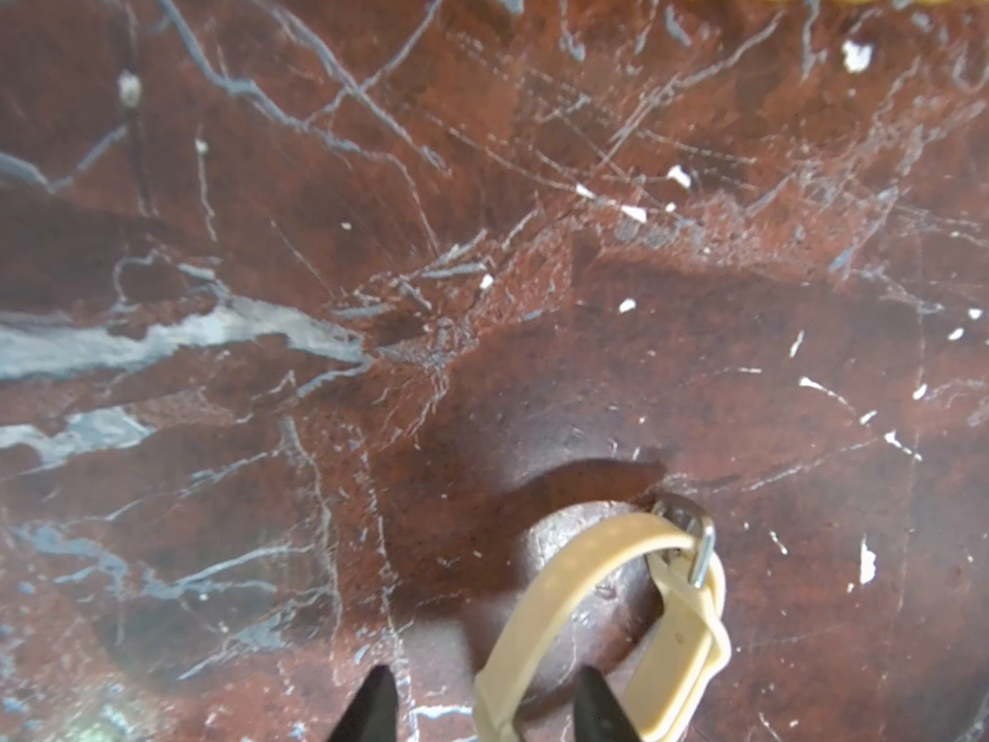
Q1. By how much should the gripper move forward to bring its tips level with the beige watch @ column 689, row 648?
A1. Looks like 1.5cm.

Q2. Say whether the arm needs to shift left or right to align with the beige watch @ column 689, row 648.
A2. Should be right.

